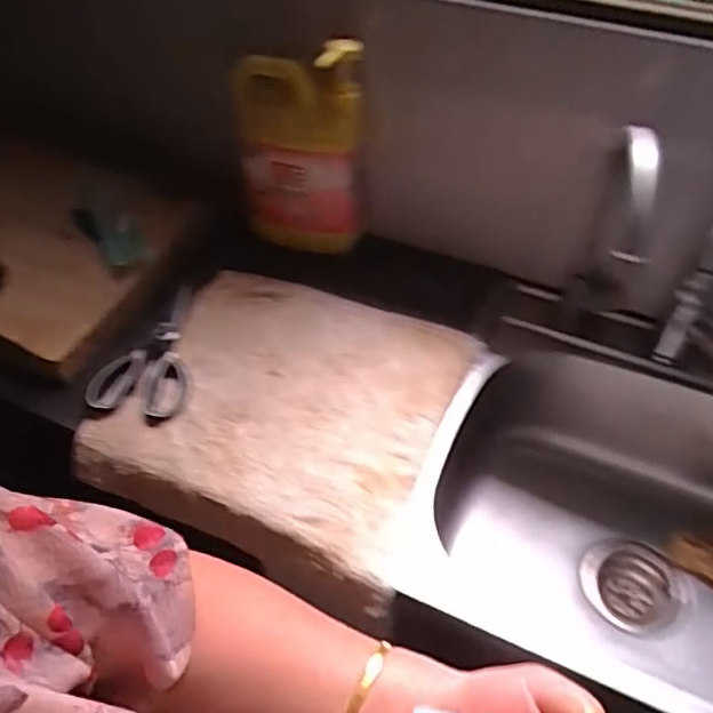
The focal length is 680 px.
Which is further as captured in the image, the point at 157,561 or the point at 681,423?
the point at 681,423

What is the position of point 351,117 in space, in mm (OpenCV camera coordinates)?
(-5, -254, 721)

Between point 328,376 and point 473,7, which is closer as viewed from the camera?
point 473,7

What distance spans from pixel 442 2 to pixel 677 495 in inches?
22.95

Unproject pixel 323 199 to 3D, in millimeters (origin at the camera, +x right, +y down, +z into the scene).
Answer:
(-38, -182, 786)

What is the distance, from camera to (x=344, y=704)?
14.40 inches

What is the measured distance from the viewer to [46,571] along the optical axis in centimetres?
30.3

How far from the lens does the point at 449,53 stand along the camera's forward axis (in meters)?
0.738

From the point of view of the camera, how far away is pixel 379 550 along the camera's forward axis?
1.928 ft

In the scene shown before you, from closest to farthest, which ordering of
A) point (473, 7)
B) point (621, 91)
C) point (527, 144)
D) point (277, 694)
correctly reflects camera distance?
point (277, 694) → point (473, 7) → point (621, 91) → point (527, 144)

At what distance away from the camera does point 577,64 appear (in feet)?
2.198

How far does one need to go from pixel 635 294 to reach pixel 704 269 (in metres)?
0.085

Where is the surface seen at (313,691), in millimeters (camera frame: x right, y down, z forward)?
(-23, 181, 367)

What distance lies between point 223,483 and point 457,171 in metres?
0.493

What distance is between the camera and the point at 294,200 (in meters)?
0.792

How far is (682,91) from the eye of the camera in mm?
672

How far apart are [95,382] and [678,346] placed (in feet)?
2.011

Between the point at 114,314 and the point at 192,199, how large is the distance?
194 mm

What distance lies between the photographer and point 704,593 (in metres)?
0.749

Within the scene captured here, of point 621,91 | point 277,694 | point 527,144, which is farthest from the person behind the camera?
point 527,144

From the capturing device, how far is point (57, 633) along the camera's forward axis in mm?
294

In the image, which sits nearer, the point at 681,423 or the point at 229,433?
the point at 229,433

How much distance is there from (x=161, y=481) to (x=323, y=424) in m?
0.163
